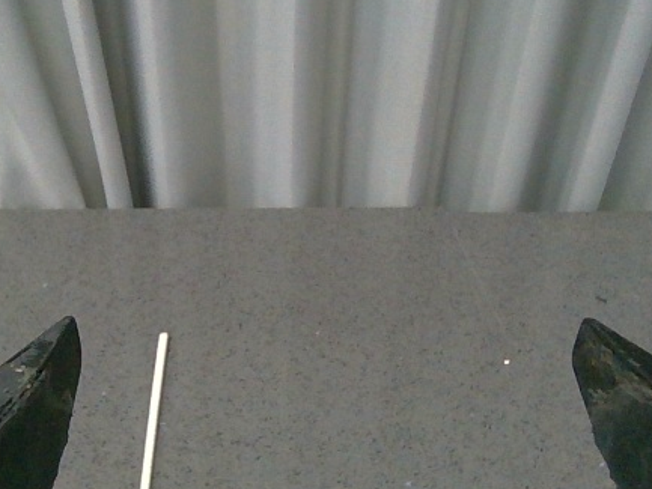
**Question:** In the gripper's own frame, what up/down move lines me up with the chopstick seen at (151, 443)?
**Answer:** 28.4 centimeters down.

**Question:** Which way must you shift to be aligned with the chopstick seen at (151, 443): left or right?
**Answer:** Left.

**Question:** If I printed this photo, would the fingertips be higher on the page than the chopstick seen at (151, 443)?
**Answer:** Yes.

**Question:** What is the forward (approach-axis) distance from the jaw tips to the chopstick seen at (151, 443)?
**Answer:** Roughly 19.8 centimeters.

